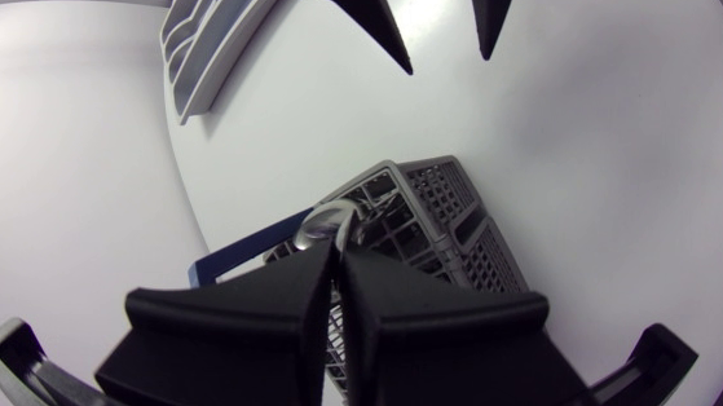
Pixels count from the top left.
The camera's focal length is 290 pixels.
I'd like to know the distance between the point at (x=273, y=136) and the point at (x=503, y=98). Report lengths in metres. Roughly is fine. 0.29 m
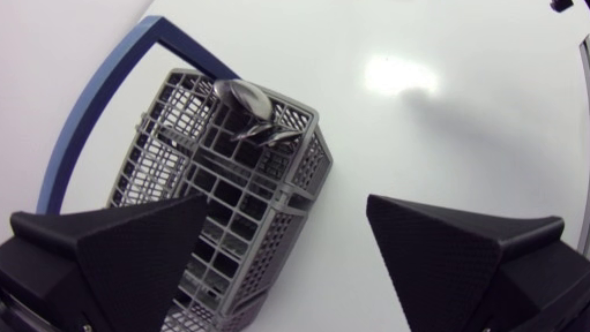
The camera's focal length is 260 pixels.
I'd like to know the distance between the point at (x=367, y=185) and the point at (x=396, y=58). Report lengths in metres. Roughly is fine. 0.16 m
